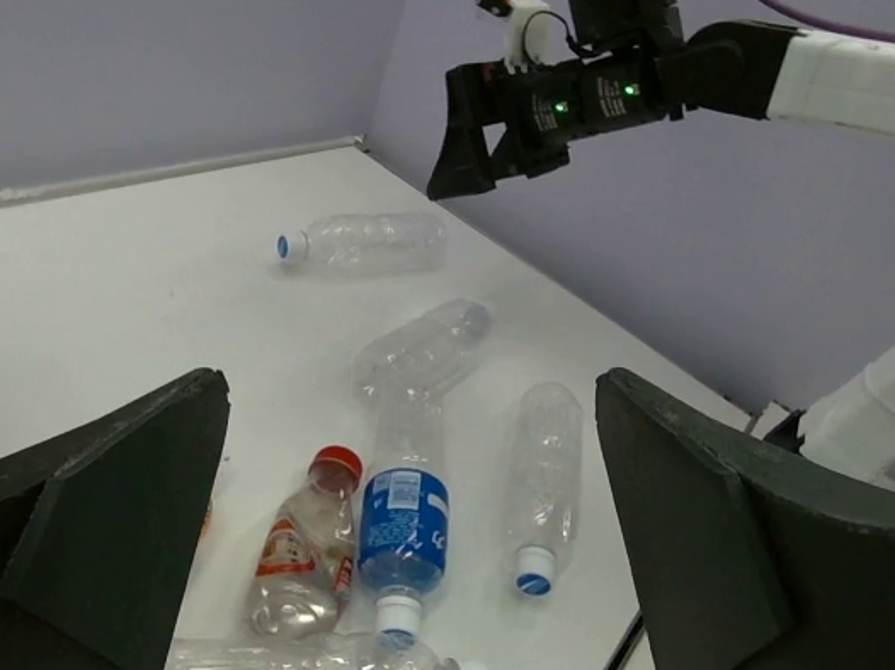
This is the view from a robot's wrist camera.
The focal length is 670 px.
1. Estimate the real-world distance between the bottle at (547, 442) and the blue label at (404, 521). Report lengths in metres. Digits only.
0.192
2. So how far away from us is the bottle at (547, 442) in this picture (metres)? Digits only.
0.604
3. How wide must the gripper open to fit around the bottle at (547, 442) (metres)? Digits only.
0.062
